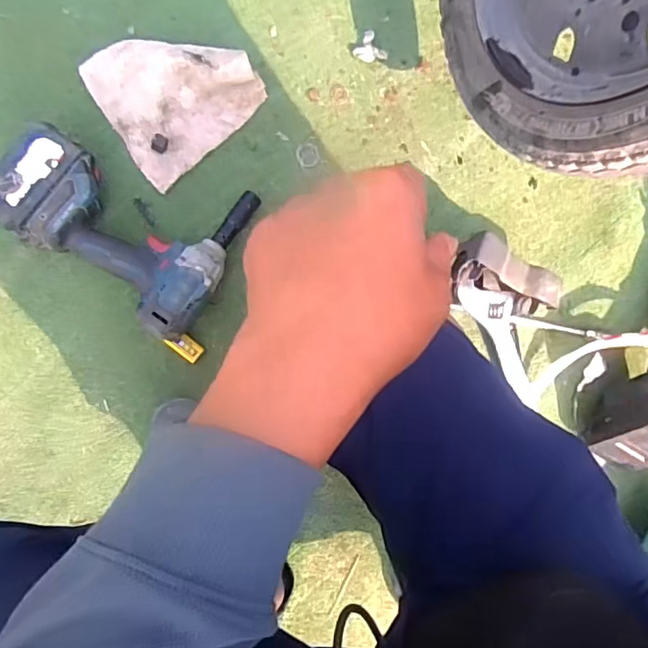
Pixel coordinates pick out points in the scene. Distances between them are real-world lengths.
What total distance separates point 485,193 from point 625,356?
0.31m

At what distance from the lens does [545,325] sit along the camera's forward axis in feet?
2.46

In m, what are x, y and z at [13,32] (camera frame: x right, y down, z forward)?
(-0.388, -0.364, 0.677)

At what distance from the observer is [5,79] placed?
2.156 ft

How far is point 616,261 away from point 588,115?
14.30 inches

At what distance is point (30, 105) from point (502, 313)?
643mm

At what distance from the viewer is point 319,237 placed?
0.24 m

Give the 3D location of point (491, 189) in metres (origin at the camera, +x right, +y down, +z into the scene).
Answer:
(0.232, -0.186, 0.760)

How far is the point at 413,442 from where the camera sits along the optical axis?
0.43 m

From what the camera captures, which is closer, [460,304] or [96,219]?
[96,219]

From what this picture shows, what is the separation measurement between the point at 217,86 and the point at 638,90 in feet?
1.53

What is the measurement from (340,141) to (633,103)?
14.56 inches

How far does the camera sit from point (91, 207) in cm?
63.1

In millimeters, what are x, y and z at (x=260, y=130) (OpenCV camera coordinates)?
(-83, -250, 706)

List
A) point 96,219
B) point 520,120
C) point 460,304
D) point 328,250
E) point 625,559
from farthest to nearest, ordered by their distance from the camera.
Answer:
1. point 460,304
2. point 96,219
3. point 520,120
4. point 625,559
5. point 328,250

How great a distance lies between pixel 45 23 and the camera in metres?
0.68

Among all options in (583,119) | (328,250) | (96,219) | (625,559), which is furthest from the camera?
(96,219)

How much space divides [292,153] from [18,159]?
0.32 m

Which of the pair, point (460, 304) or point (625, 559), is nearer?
point (625, 559)

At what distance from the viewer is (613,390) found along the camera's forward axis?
759 mm

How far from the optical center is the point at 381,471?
0.45 metres

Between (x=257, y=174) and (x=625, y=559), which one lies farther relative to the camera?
(x=257, y=174)

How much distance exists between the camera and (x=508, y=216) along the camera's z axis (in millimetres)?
761
